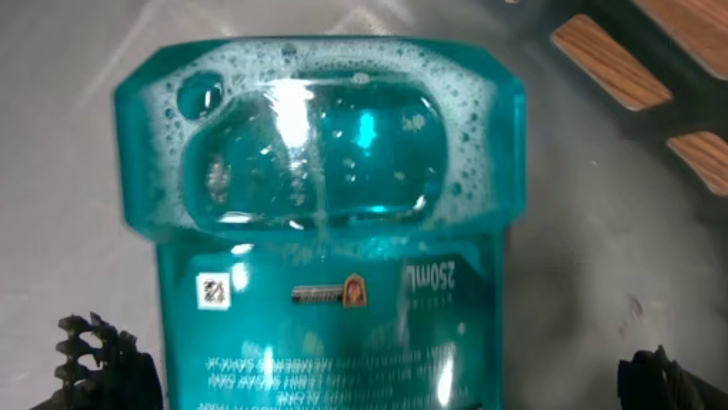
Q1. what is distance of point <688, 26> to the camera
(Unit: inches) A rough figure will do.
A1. 3 in

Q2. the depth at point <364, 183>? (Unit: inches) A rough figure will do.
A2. 3 in

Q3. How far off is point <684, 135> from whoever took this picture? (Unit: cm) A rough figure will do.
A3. 9 cm

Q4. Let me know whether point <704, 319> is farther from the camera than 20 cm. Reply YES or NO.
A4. NO

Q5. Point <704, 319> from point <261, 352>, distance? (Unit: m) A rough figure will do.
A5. 0.11 m

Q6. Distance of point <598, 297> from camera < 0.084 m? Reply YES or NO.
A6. NO

